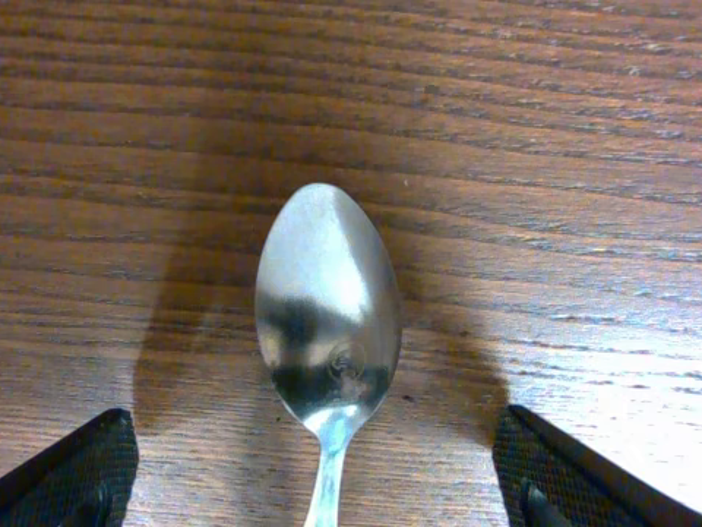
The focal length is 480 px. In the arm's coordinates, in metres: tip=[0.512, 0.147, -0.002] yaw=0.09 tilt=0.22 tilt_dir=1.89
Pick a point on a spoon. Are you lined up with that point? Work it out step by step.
Spoon: pixel (328, 327)
Spot straight below the gripper: (314, 432)
Error right in the picture ≈ 0.003 m
Error up in the picture ≈ 0.027 m
Picture right, in the arm's axes = (cos(yaw), sin(yaw)) = (cos(0.09), sin(0.09)) = (0.996, 0.090)
Picture up, in the arm's axes = (-sin(yaw), cos(yaw)) = (-0.090, 0.996)
Move = error right * picture right + error up * picture up = 0.003 * (0.996, 0.090) + 0.027 * (-0.090, 0.996) = (0.001, 0.027) m
Goal = tip + move = (0.512, 0.147) + (0.001, 0.027) = (0.513, 0.174) m
Length of the move = sqrt(0.001^2 + 0.027^2) = 0.027 m
Lined up (within 0.02 m)? 0.027 >= 0.02, so no
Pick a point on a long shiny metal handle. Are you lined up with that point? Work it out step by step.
Long shiny metal handle: pixel (325, 499)
Spot straight below the gripper: (314, 432)
Error right in the picture ≈ 0.004 m
Error up in the picture ≈ -0.005 m
Picture right, in the arm's axes = (cos(yaw), sin(yaw)) = (cos(0.09), sin(0.09)) = (0.996, 0.090)
Picture up, in the arm's axes = (-sin(yaw), cos(yaw)) = (-0.090, 0.996)
Move = error right * picture right + error up * picture up = 0.004 * (0.996, 0.090) + (-0.005) * (-0.090, 0.996) = (0.004, -0.005) m
Goal = tip + move = (0.512, 0.147) + (0.004, -0.005) = (0.516, 0.142) m
Length of the move = sqrt(0.004^2 + (-0.005)^2) = 0.006 m
Lined up (within 0.02 m)? 0.006 < 0.02, so yes
